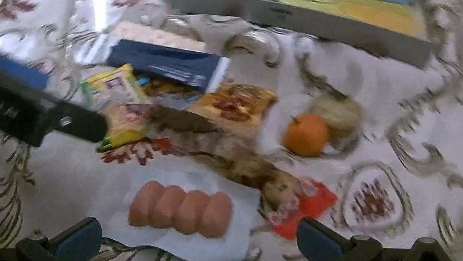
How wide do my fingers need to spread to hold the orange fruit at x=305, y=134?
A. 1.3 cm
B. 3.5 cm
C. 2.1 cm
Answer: B.
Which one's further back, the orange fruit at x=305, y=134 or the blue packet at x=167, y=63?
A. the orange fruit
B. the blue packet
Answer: B.
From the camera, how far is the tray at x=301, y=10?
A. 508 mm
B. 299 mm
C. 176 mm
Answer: B.
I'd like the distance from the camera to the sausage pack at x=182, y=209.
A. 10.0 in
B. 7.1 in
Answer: B.
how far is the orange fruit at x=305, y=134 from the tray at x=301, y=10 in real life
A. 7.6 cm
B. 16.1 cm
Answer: B.
